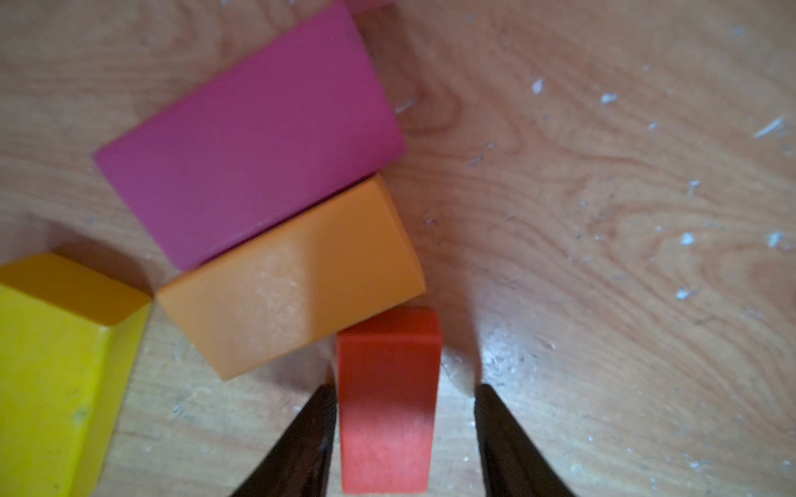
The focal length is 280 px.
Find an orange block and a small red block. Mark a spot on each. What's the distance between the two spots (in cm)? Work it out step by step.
Orange block: at (293, 276), depth ≈ 6.7 cm
Small red block: at (387, 400), depth ≈ 8.0 cm
Difference in the image plane ≈ 4.1 cm
Depth difference = 8.0 - 6.7 = 1.3 cm
Distance = sqrt(difference in the image plane^2 + depth difference^2) = sqrt(4.1^2 + 1.3^2) = 4.3 cm
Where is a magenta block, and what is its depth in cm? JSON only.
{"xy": [250, 137], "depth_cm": 5.7}
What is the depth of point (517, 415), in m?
0.102
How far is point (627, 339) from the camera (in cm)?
9.3
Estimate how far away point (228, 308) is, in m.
0.069
